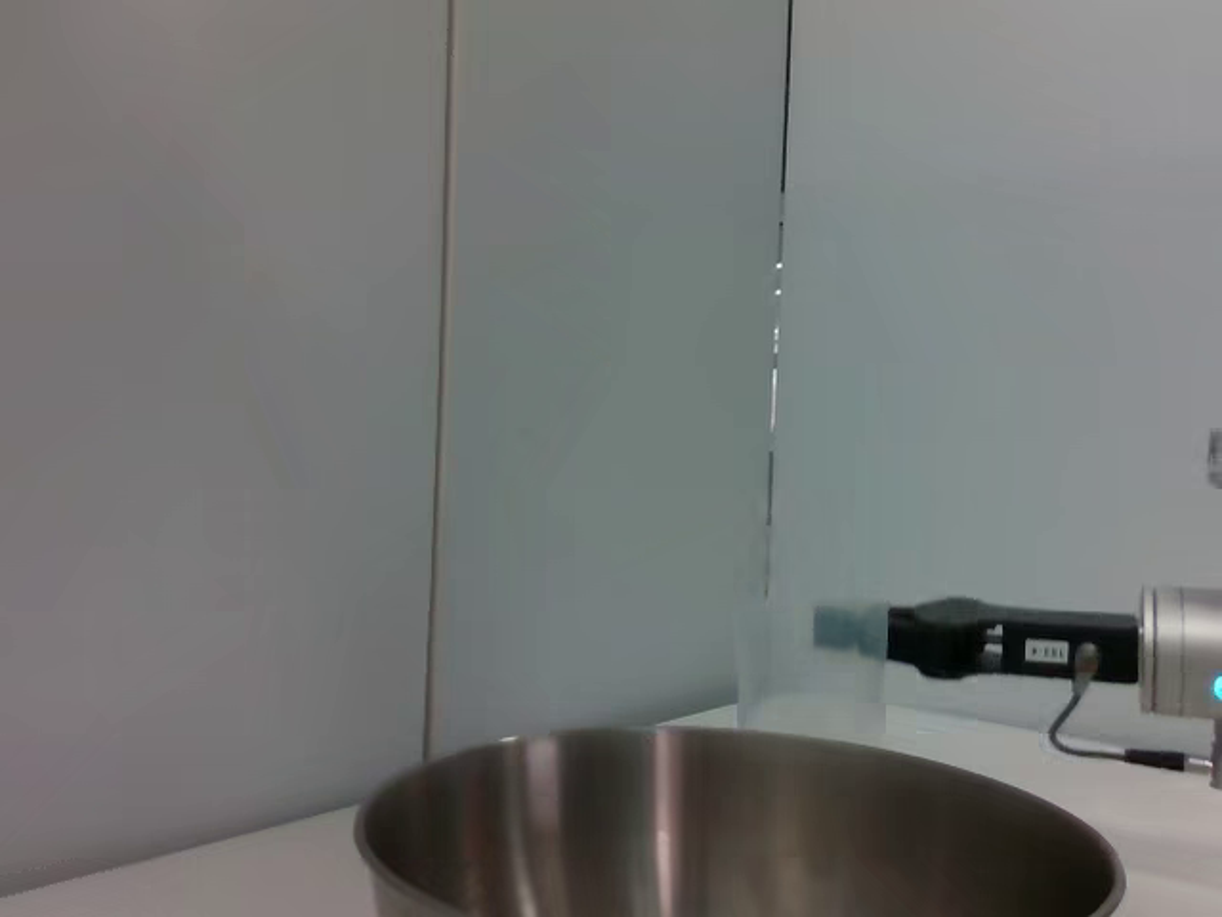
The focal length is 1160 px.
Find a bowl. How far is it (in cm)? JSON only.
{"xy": [592, 822], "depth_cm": 42.1}
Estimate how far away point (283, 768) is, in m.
0.602
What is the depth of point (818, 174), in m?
0.970
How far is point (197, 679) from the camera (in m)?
0.562
